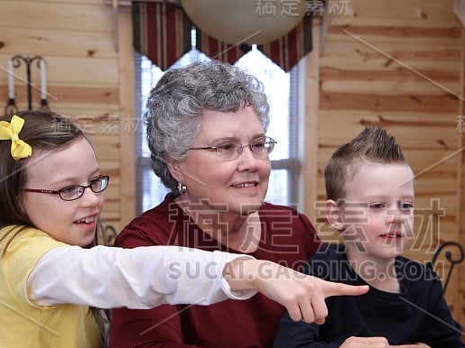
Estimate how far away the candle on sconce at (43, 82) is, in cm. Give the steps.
Edges: (41, 59), (44, 100)
Real span ≈ 20.5 cm
Apparent span = √((44 - 41)² + (100 - 59)²) = 41 px
Focal length ≈ 700 px
Depth = focal length × real span / apparent span = 700 × 20.5 / 41 = 350.0 cm
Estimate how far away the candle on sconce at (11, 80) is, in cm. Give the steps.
Edges: (10, 58), (11, 103)
Real span ≈ 22.1 cm
Apparent span = √((11 - 10)² + (103 - 58)²) = 45 px
Depth = focal length × real span / apparent span = 700 × 22.1 / 45 = 343.8 cm
